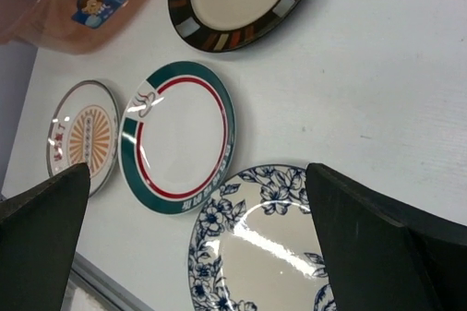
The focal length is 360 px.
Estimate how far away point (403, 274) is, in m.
0.078
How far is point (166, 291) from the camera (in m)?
0.452
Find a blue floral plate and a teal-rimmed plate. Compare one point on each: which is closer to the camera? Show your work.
Blue floral plate: at (269, 253), depth: about 37.5 cm
Teal-rimmed plate: at (178, 136), depth: about 48.5 cm
Compare the depths: 37.5 < 48.5
Answer: blue floral plate
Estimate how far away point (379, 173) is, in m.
0.326
